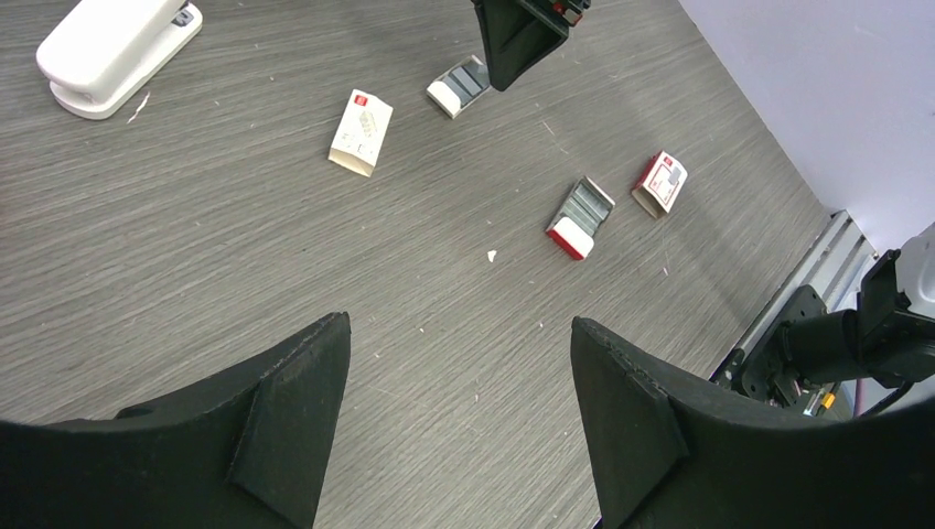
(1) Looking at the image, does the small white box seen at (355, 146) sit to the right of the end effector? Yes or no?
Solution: No
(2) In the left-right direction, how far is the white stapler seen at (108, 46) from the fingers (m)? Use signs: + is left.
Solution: 0.184
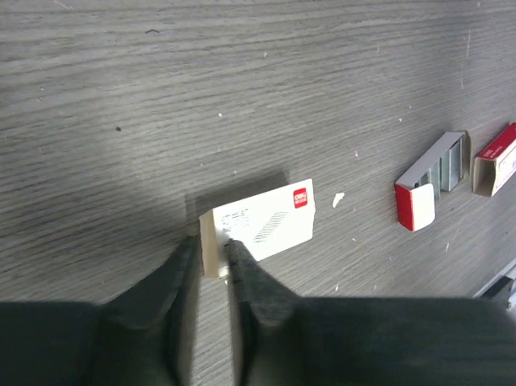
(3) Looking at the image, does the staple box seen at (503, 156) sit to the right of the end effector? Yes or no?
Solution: Yes
